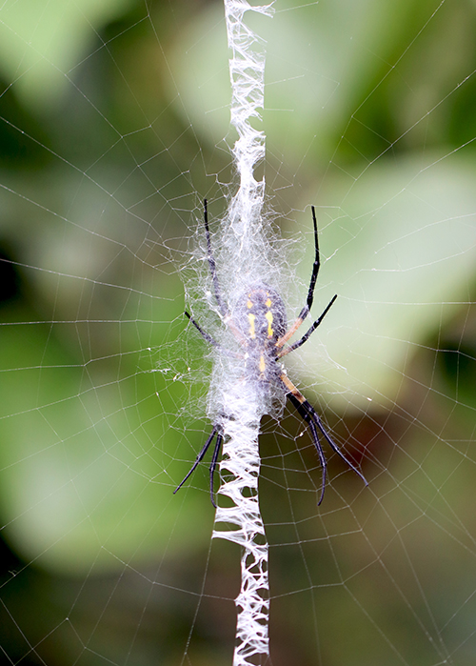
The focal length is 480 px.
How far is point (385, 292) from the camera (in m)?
0.05
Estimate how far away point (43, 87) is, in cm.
5.1
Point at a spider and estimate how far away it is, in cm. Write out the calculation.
Position in the image: (267, 353)
Opposite edges: (205, 199), (319, 502)
Apparent size = sqrt((319 - 205)^2 + (502 - 199)^2) = 324 px
Actual size ≈ 5.0 cm
Distance from the camera = focal length * actual size / apparent size = 480 * 5.0 / 324 = 7.4 cm
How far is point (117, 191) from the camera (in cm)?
5.6
